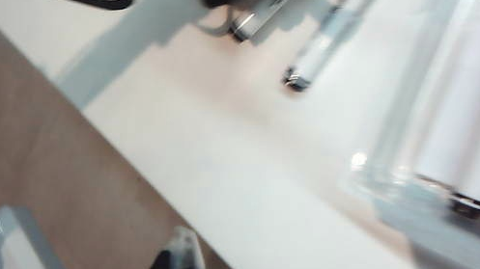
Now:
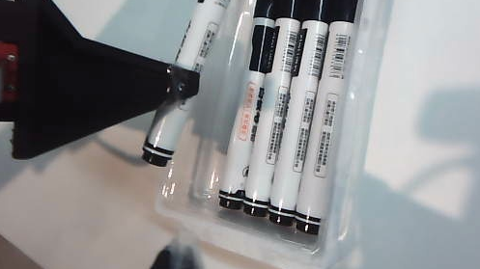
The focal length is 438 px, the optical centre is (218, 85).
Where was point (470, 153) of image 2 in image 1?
out of view
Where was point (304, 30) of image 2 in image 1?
out of view
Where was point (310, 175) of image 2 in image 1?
out of view
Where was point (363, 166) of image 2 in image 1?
out of view
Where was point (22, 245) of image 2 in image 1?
[164, 188]
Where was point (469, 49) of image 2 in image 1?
out of view
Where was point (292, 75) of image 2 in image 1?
out of view
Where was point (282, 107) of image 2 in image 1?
out of view
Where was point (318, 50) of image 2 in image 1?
out of view
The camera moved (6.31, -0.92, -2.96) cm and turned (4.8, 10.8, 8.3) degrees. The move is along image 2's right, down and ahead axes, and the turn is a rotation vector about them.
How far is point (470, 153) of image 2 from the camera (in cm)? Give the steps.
In image 1: out of view, so can't triangulate
Depth ≈ 21.3 cm
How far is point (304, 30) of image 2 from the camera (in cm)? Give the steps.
In image 1: out of view, so can't triangulate
Depth ≈ 24.8 cm
